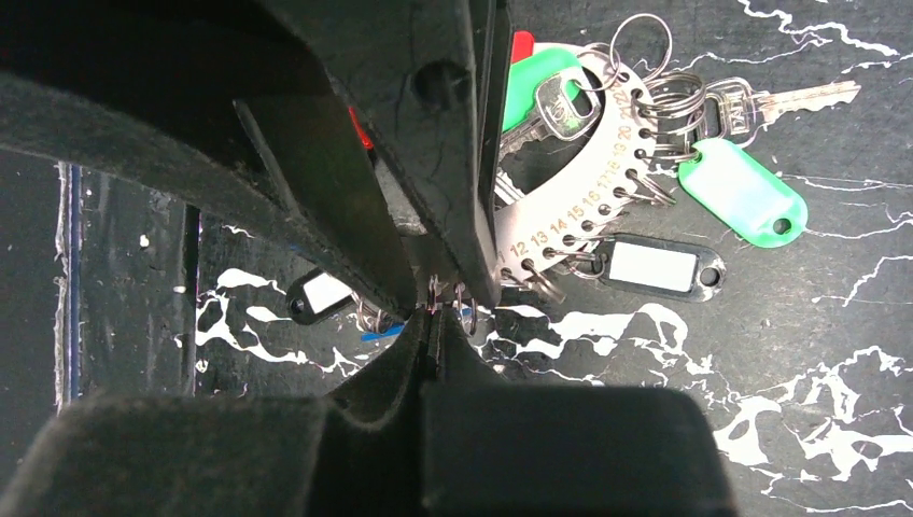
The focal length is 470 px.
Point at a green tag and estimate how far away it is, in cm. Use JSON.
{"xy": [730, 183], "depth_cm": 16.7}
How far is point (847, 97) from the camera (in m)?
0.161
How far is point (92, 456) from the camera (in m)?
0.031
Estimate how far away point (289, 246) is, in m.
0.102
